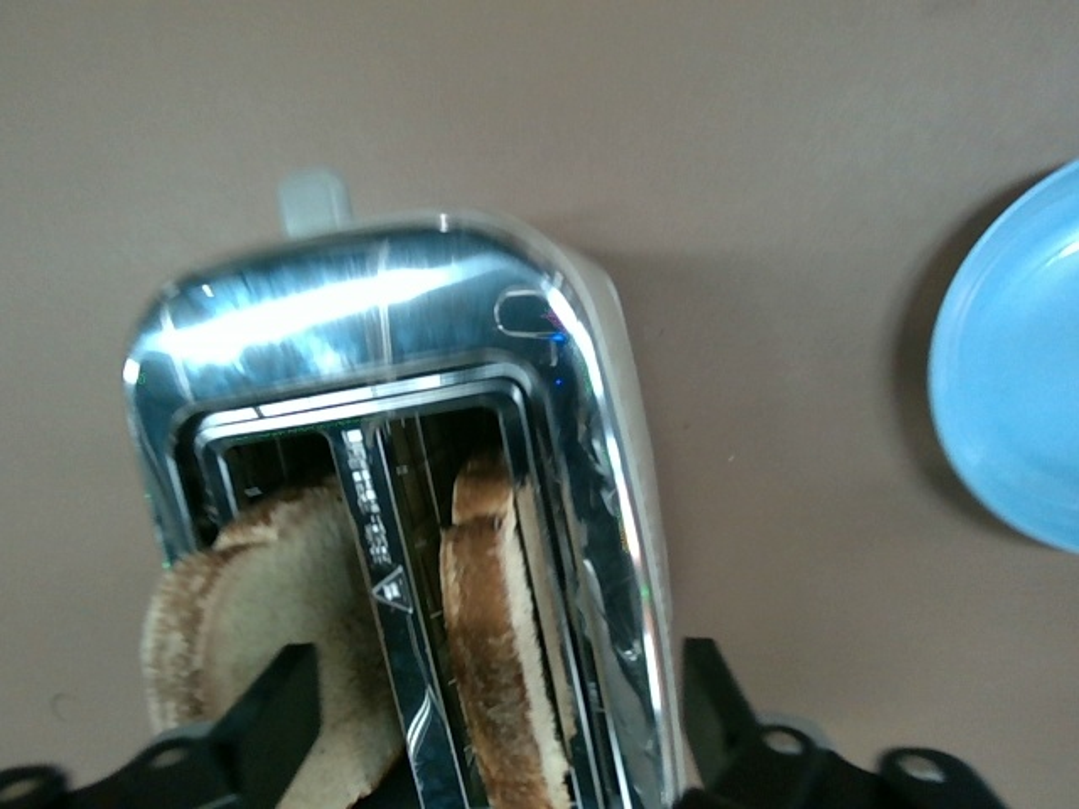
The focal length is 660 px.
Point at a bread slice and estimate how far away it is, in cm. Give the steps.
Position in the image: (496, 658)
Edge pixels: (449, 647), (535, 630)
Apparent size = √((535 − 449)² + (647 − 630)²) = 88 px
True size ≈ 2.3 cm
Distance = focal length × true size ÷ apparent size = 660 × 2.3 ÷ 88 = 17.2 cm
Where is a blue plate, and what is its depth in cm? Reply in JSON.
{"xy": [1005, 336], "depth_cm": 31.6}
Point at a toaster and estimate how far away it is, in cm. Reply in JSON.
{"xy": [354, 358], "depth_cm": 18.3}
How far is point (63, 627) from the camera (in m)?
0.442
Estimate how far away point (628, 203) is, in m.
0.340
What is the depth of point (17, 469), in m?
0.423
